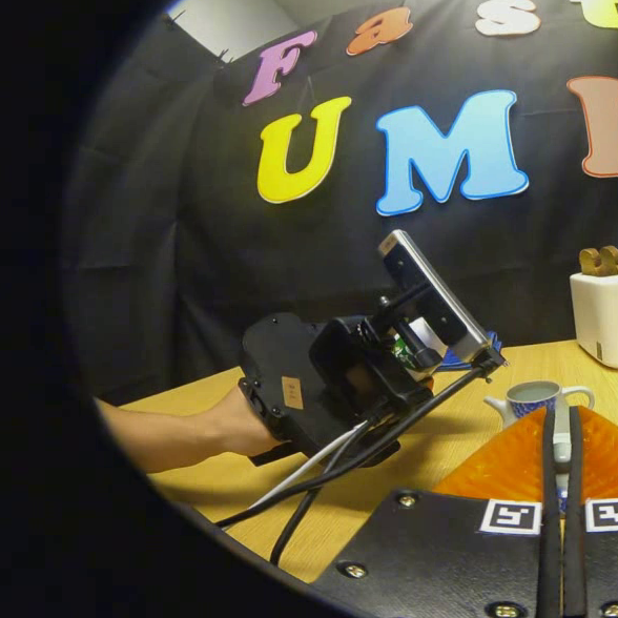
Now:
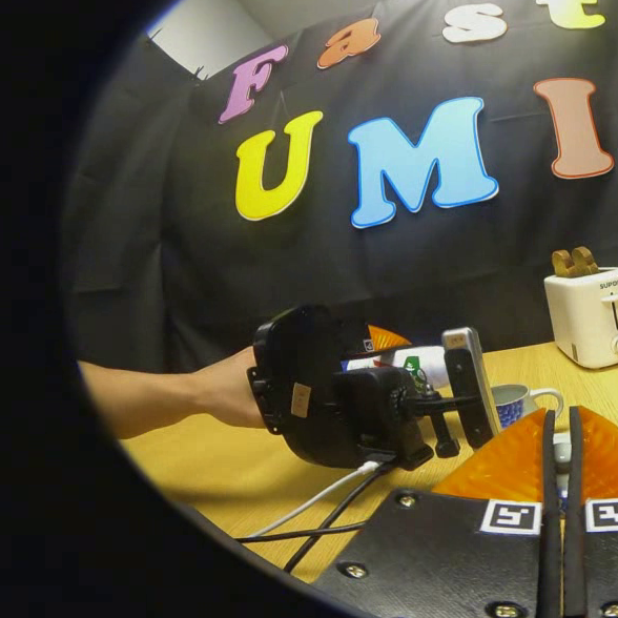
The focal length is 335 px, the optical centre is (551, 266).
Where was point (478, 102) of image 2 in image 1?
[511, 96]
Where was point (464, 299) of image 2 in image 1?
[487, 292]
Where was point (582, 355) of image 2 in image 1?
[607, 354]
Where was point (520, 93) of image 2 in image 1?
[553, 88]
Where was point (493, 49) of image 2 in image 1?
[526, 44]
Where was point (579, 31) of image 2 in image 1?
[612, 30]
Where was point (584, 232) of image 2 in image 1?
[611, 231]
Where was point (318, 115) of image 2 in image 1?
[347, 101]
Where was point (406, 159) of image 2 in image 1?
[435, 148]
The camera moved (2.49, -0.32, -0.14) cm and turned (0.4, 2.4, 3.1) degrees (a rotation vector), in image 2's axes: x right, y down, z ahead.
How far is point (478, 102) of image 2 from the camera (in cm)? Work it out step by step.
In image 1: (511, 96)
Lens distortion: too large to triangulate
Depth by eye ≈ 75.0 cm
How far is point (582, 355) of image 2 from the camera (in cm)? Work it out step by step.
In image 1: (607, 354)
Lens distortion: too large to triangulate
Depth by eye ≈ 50.9 cm
